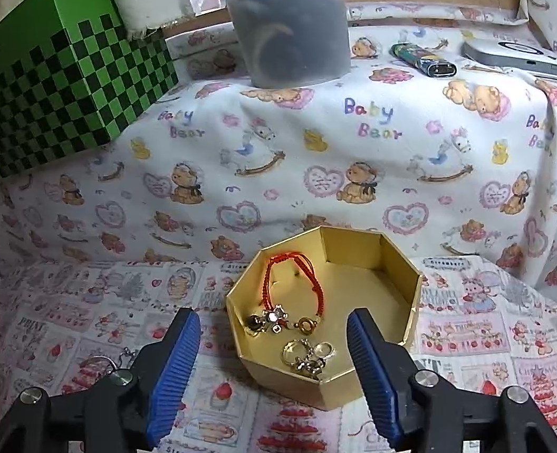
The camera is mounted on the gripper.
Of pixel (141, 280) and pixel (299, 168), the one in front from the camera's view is pixel (299, 168).
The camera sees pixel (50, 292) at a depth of 30.0 cm.
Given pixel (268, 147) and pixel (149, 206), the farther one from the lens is pixel (149, 206).
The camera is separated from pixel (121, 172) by 24.6 cm.
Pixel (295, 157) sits 21.9 cm from the camera.
